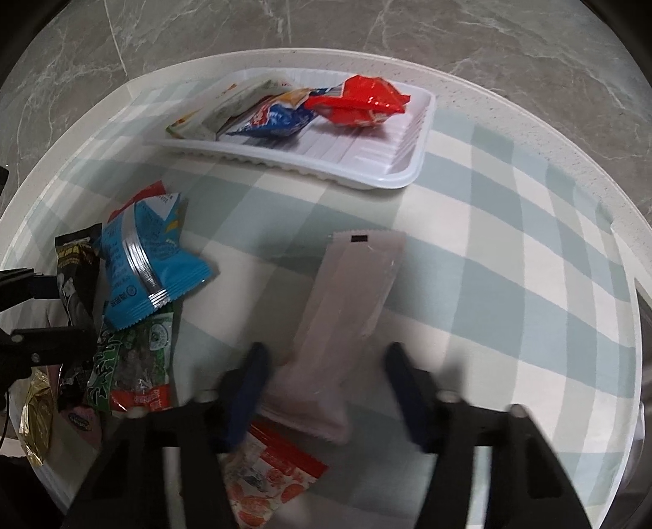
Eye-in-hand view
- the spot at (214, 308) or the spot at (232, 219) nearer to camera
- Should be the spot at (214, 308).
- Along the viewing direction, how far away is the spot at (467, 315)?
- Looks like 127mm.
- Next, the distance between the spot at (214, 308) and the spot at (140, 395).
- Somewhere around 66mm.
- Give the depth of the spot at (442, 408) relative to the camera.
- I'd say 65mm.
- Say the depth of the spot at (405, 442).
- It's 95mm away.
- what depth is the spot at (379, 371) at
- The camera is 114mm from the spot at (379, 371).
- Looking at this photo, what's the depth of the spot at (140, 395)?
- The depth is 92mm.
